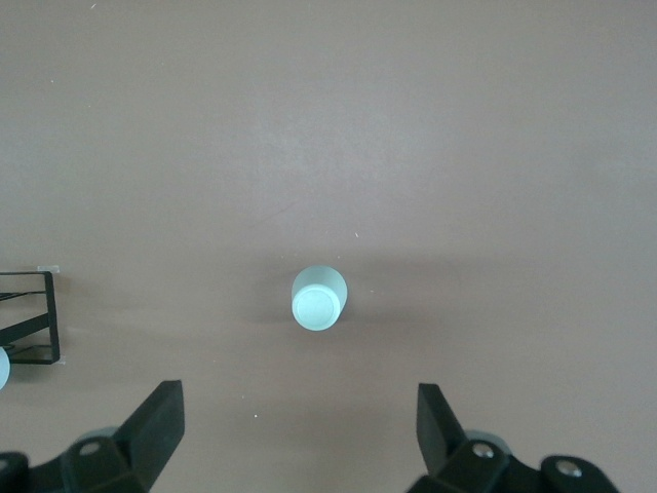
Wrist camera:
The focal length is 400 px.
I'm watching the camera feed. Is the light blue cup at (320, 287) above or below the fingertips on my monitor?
Above.

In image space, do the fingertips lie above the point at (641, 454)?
Yes.

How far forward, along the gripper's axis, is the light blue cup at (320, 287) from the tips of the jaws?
11.8 inches.

